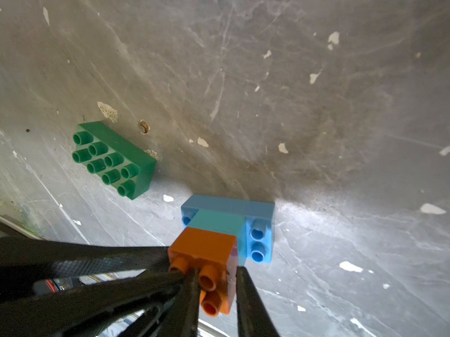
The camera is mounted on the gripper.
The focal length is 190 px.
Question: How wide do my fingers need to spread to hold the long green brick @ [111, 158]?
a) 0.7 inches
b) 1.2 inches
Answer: b) 1.2 inches

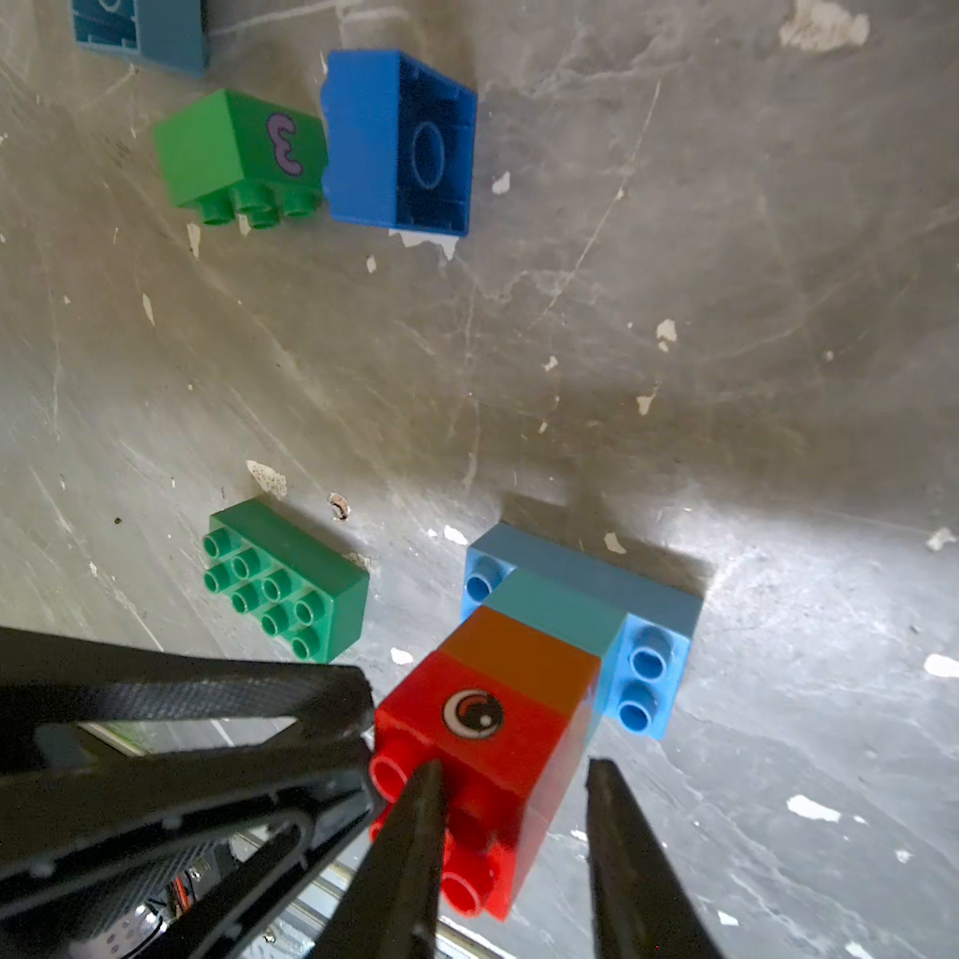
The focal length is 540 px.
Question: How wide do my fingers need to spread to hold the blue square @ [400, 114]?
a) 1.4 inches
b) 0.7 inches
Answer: a) 1.4 inches

